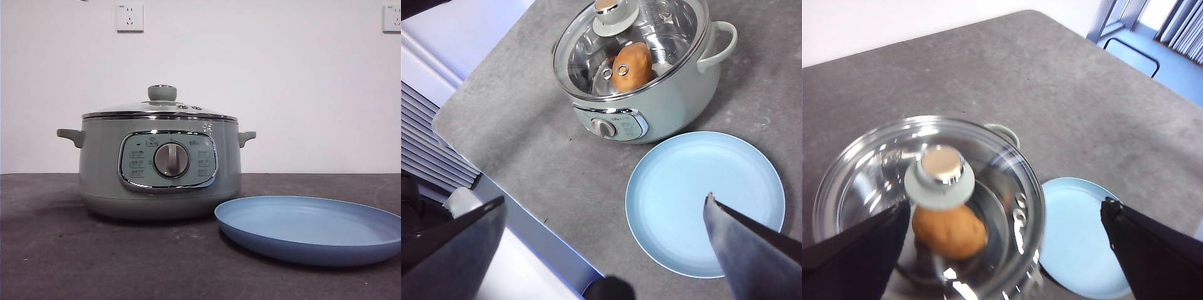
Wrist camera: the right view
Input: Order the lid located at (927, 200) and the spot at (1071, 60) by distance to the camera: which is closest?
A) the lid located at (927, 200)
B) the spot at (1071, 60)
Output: A) the lid located at (927, 200)
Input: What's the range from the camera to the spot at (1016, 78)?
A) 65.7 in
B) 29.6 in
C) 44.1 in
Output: B) 29.6 in
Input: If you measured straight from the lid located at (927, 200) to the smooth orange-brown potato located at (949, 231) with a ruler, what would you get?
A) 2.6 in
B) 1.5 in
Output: A) 2.6 in
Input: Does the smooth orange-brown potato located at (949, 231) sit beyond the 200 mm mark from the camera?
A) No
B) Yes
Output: B) Yes
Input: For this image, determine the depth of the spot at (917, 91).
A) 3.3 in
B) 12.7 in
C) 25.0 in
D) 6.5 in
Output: C) 25.0 in
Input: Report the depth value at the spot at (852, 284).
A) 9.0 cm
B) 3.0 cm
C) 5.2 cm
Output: A) 9.0 cm
